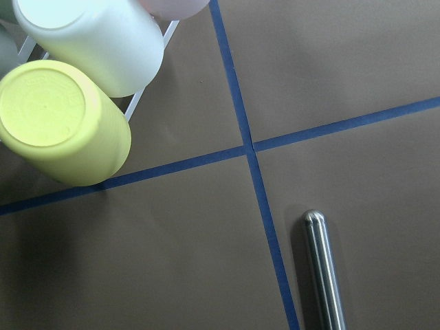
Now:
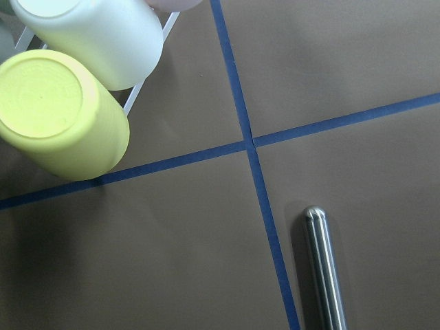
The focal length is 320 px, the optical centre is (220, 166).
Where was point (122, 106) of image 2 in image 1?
[124, 112]
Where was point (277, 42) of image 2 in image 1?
[276, 48]
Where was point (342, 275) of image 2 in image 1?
[341, 278]
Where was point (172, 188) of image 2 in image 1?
[173, 193]
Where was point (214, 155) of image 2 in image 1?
[215, 159]
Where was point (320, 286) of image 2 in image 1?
[319, 289]
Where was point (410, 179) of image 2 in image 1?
[408, 183]
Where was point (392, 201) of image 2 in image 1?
[391, 205]
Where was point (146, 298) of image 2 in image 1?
[148, 302]
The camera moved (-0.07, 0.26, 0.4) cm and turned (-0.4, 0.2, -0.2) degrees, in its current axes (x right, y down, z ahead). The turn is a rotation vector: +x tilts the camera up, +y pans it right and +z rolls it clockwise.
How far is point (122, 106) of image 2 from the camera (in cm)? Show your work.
In image 1: (124, 112)
Lens distortion: small
Without the rotation = (124, 112) rotated by (0.4, -0.2, 0.2) degrees = (123, 109)
Disparity in y = 109 - 106 = 3 px, too small to triangulate
Depth by eye: about 32.1 cm
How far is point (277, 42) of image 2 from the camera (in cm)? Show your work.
In image 1: (276, 48)
Lens distortion: small
Without the rotation = (276, 48) rotated by (0.4, -0.2, 0.2) degrees = (275, 46)
Disparity in y = 46 - 42 = 4 px, too small to triangulate
Depth by eye: about 32.0 cm
